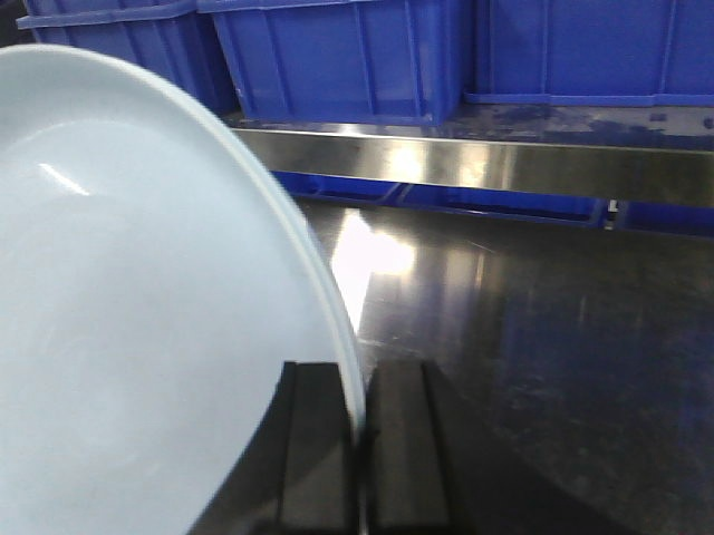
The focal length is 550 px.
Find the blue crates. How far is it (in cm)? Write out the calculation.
Position in the image: (336, 57)
Edge pixels: (227, 62), (463, 62)
Span in pixels = 463 - 227 = 236 px
Physical span ~ 32.0 cm
Depth = focal length * physical span / span in pixels = 550 * 32.0 / 236 = 74.6 cm
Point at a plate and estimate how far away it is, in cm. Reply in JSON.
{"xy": [146, 313], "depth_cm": 15.9}
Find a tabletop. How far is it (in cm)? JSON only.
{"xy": [536, 336], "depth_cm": 47.9}
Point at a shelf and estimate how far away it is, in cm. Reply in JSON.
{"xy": [469, 166], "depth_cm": 63.1}
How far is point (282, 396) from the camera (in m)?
0.10
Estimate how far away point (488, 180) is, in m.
0.63
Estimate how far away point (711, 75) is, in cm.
62.2
